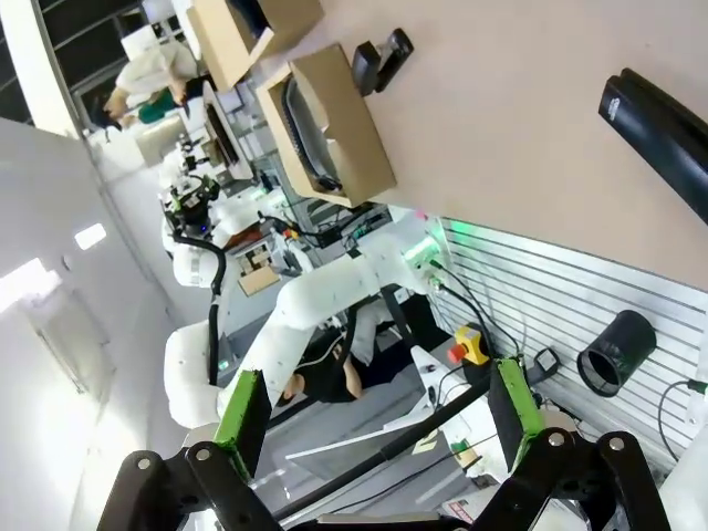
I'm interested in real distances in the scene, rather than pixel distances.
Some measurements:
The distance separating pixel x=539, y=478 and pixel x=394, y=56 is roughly 0.455 m.
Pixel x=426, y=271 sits 0.919 m from the camera.
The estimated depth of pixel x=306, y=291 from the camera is 0.833 m.
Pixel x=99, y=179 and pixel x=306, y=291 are 5.594 m apart.
